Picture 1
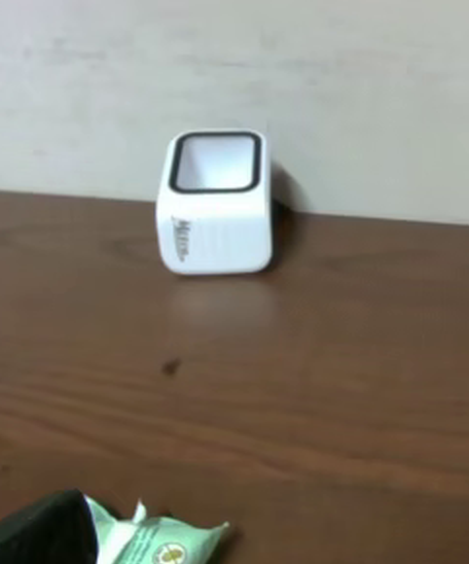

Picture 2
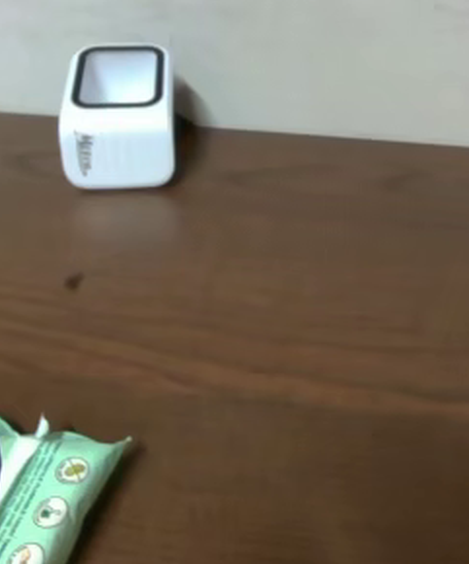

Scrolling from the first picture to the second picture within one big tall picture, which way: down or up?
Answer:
down
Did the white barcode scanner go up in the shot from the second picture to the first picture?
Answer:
no
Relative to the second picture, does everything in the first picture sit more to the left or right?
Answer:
right
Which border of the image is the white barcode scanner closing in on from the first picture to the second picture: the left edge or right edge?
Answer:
left edge
